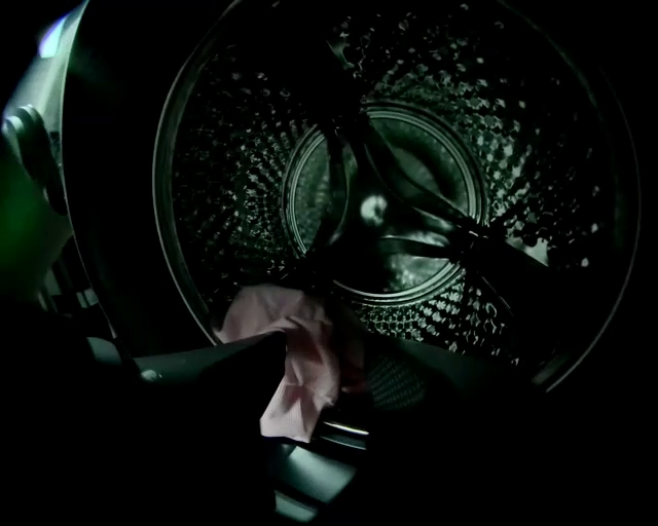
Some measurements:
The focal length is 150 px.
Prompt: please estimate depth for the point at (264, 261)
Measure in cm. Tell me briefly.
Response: About 39.6 cm from the camera.

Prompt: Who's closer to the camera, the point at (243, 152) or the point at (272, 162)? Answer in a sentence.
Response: The point at (243, 152) is closer.

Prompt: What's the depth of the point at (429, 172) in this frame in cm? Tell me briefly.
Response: 28.1 cm from the camera.

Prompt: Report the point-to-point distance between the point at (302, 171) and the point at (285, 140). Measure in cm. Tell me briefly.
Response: Around 10.7 cm.

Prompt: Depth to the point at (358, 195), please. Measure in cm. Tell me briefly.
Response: 38.5 cm, roughly.

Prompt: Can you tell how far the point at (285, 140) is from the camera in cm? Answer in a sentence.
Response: Its depth is about 30.9 cm.

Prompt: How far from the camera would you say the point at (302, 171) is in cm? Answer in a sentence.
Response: I'd say 40.7 cm.

